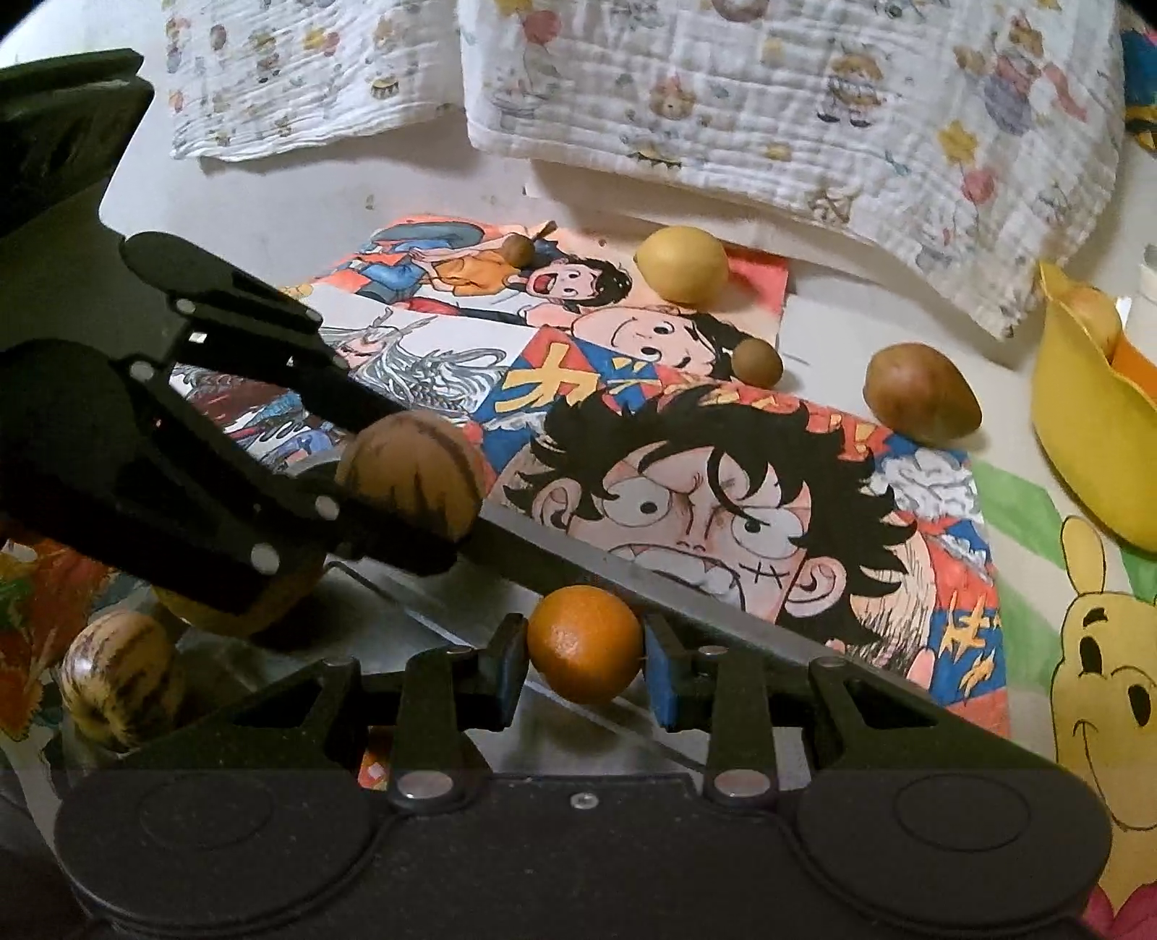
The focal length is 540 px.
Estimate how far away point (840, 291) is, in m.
0.360
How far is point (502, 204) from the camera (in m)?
0.426
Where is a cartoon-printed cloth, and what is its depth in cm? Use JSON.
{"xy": [954, 135], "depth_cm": 22.1}
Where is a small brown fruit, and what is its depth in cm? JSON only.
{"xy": [913, 386], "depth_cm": 24.2}
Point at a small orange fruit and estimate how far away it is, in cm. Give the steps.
Position in the image: (584, 638)
Endpoints: (549, 594), (622, 690)
Size in pixels = √((622 - 549)² + (690 - 594)²) = 121 px
Real size ≈ 3.2 cm
Depth = focal length × real size / size in pixels = 540 × 3.2 / 121 = 14.3 cm
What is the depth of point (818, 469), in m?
0.246
